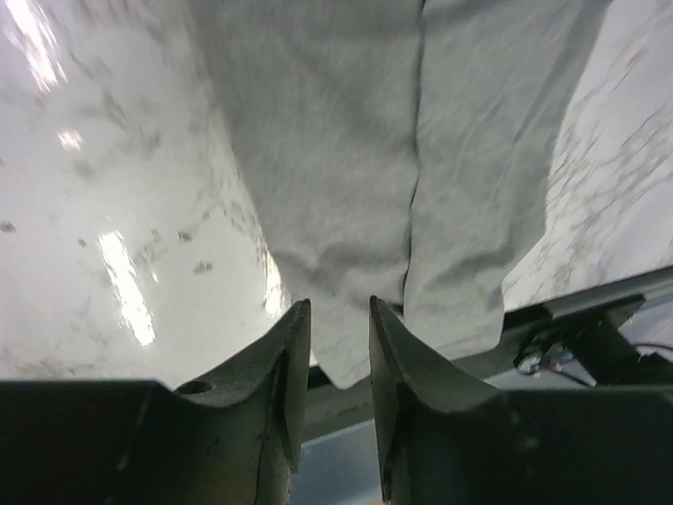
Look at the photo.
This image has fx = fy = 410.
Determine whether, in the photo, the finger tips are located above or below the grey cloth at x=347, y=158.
below

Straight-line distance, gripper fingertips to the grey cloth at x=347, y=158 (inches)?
3.5 inches

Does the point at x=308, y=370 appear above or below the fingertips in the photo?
below

